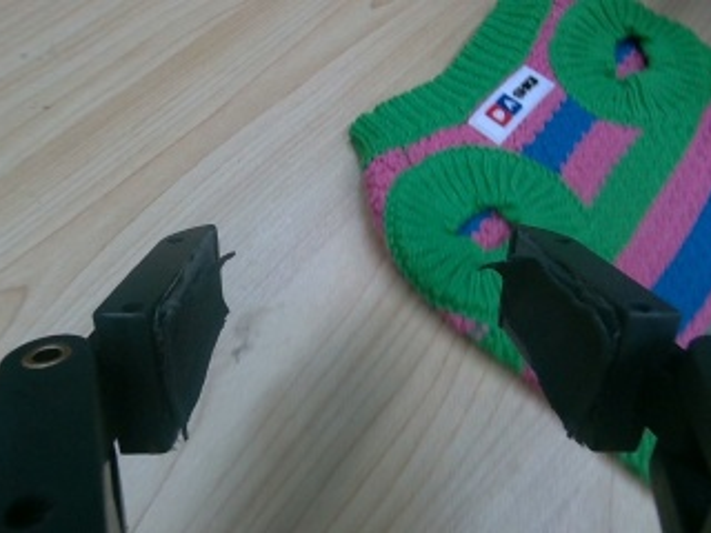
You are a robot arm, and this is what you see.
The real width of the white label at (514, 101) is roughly 1.5 cm.
